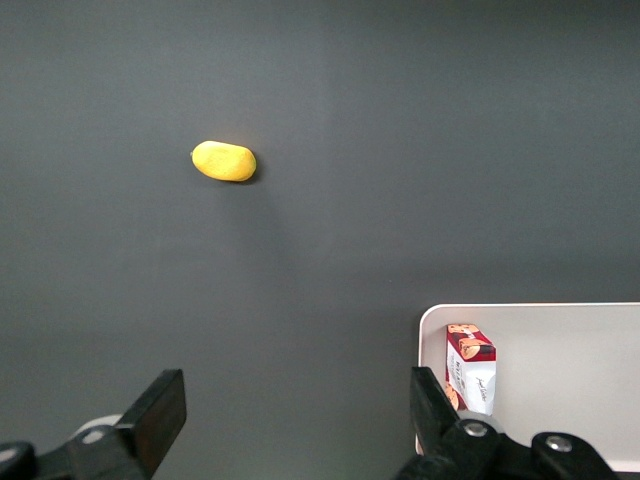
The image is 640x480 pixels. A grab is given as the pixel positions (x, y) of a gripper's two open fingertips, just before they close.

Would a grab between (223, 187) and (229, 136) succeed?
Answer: Yes

